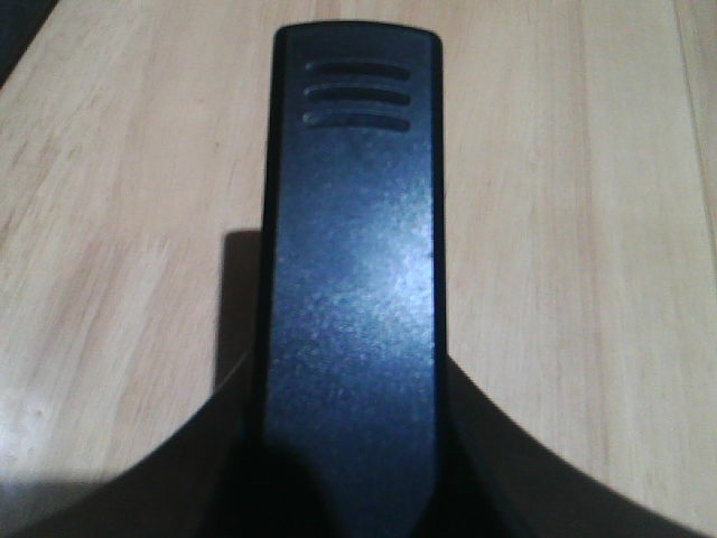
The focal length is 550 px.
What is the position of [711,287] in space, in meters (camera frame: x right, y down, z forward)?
(0.126, 0.014, 0.192)

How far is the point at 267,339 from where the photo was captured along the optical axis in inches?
3.27

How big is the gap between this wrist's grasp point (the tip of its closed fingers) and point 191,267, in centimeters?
7.0

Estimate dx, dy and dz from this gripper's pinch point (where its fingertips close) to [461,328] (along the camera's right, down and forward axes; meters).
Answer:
(0.036, -0.004, 0.054)

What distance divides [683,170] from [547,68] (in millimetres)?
65

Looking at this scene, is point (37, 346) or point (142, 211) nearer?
point (37, 346)

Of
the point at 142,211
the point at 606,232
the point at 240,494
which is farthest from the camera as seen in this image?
the point at 606,232

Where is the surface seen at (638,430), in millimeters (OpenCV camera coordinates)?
(88, 55, 167)

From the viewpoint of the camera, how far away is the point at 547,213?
0.196m

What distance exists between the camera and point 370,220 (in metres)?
0.089

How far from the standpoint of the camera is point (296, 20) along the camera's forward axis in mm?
219

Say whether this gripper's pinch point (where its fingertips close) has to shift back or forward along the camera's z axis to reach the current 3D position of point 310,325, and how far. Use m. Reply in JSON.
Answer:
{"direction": "back", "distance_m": 0.035}

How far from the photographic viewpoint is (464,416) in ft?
0.286

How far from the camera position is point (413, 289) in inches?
3.44

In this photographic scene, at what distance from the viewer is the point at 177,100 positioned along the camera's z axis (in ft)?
0.635

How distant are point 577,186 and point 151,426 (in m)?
0.162

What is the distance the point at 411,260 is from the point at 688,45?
0.231 meters

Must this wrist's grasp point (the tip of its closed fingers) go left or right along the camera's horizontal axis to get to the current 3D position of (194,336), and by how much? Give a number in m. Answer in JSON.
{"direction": "left", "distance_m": 0.043}

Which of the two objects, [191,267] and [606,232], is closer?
[191,267]

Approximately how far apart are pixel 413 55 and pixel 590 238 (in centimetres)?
12.7

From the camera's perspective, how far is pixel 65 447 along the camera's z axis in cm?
14.3

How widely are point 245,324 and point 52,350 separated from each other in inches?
2.04

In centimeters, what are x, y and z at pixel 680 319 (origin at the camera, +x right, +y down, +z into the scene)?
(11.1, 2.4, 18.5)

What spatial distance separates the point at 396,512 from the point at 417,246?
39mm

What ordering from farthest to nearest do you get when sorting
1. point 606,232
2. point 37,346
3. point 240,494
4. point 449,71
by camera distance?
point 449,71 → point 606,232 → point 37,346 → point 240,494

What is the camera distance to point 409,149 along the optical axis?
3.67 inches

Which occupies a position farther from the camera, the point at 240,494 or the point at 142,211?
the point at 142,211
